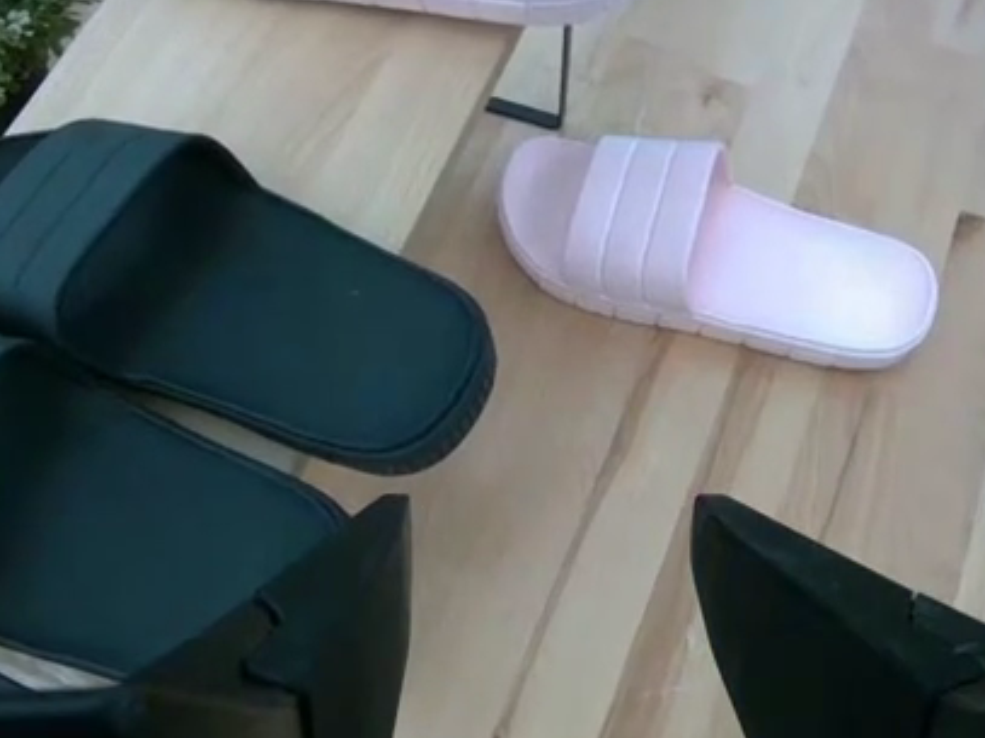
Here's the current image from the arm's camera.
For a person standing where the camera is and facing the same way, which hand, right or left, is nearer to the resting pink slide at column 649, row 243?
(a) right (b) left
a
Where should a robot be, left or right of the resting pink slide, to pull it away from the side edge of the picture it's nearest?
(a) right (b) left
b
